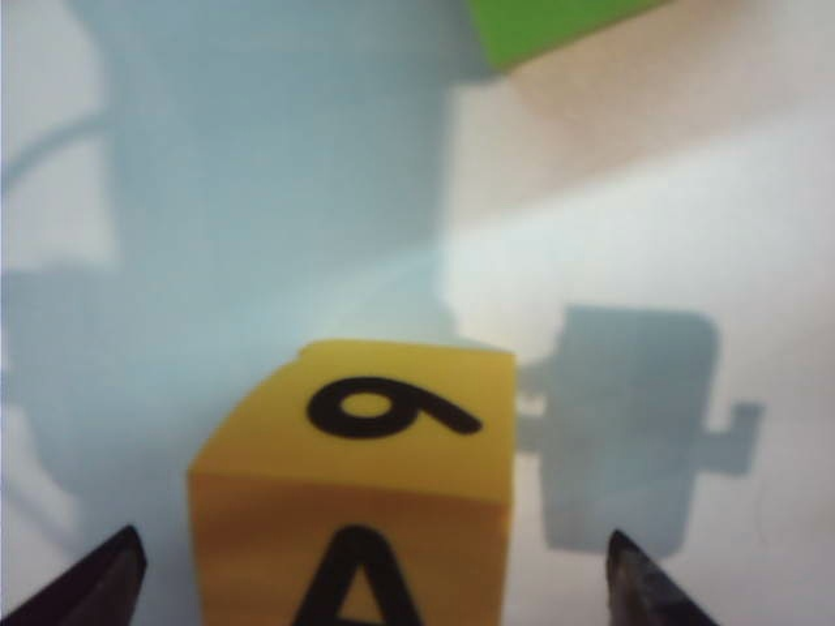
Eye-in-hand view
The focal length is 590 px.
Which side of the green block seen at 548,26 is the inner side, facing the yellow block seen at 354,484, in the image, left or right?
left
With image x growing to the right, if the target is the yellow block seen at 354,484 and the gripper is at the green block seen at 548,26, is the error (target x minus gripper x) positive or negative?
negative
